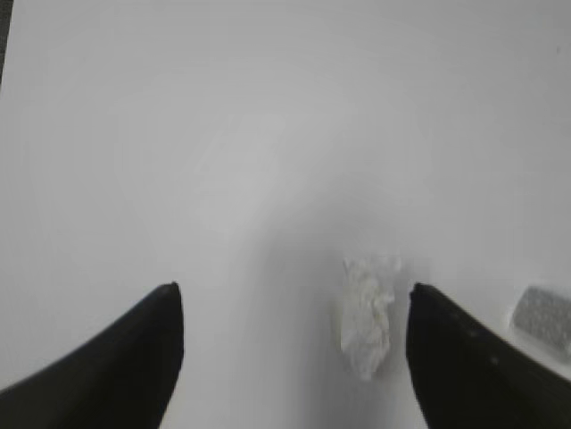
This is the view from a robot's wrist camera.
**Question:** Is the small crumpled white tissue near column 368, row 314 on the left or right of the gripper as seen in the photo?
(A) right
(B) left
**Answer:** (A) right

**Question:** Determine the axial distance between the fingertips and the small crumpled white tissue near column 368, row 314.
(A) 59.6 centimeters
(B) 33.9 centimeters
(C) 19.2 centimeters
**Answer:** (C) 19.2 centimeters

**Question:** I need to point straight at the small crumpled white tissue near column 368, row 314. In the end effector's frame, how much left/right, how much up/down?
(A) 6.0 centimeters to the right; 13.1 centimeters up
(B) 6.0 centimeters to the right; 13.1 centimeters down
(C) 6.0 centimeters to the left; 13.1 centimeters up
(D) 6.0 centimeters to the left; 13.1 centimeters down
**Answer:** (B) 6.0 centimeters to the right; 13.1 centimeters down

